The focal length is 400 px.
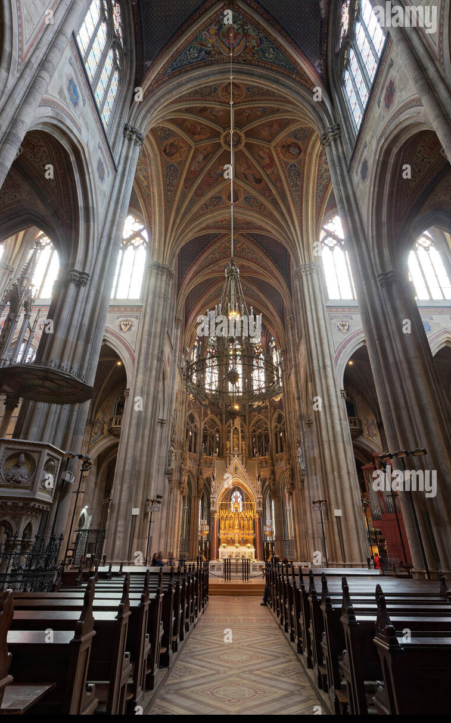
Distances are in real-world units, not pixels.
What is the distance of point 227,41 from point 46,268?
11.8 m

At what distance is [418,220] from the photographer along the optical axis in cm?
1058

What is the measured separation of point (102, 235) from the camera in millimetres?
10322

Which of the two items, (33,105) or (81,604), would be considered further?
(33,105)

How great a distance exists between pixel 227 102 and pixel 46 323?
41.1ft

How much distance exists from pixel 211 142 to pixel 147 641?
1872 centimetres

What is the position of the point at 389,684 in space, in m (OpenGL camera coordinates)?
(0.82, -1.62, -2.02)

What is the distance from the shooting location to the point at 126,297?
1799cm

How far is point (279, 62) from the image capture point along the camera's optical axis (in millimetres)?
14136

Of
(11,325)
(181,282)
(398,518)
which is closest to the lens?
(11,325)

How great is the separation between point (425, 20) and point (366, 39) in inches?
165

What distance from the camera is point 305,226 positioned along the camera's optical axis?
18281 millimetres

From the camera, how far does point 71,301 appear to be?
30.1 feet

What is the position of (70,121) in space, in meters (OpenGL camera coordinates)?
(-3.33, 5.17, -8.48)

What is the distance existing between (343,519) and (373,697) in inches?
461

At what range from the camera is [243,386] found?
1523 cm

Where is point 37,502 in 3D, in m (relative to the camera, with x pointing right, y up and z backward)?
(-2.89, -2.17, -6.20)

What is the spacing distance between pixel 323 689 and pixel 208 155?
63.2 feet

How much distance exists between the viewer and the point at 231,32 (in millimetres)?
13801

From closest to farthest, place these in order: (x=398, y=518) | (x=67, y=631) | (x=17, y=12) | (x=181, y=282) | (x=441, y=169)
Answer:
(x=67, y=631) < (x=17, y=12) < (x=441, y=169) < (x=398, y=518) < (x=181, y=282)

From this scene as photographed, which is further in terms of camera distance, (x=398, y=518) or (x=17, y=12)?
(x=398, y=518)

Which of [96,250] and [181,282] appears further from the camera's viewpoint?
[181,282]

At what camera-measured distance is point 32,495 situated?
20.0 feet
